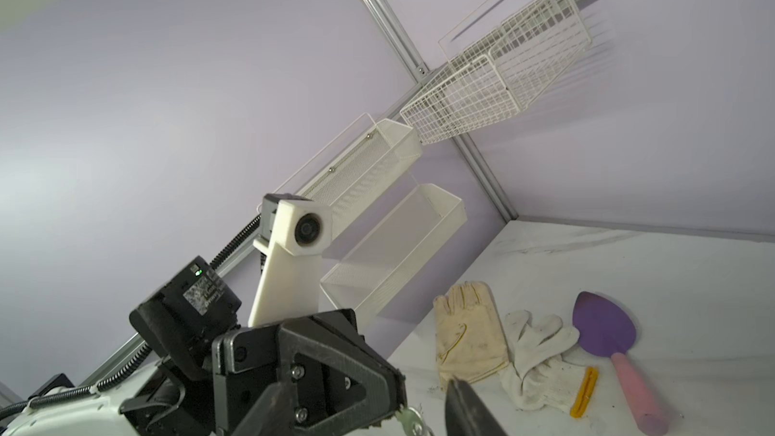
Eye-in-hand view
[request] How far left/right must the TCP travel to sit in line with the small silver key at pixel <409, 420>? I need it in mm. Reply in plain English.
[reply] The lateral shift required before the jaws line up with the small silver key at pixel <409, 420> is 21 millimetres to the right.
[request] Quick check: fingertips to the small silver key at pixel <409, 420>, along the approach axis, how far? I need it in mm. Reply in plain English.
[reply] Along where the gripper points, the separation between its tips and the small silver key at pixel <409, 420> is 28 millimetres.
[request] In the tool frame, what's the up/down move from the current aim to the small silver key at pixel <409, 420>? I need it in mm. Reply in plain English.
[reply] The end-effector-frame vertical offset from the gripper line to the small silver key at pixel <409, 420> comes out to 55 millimetres down.
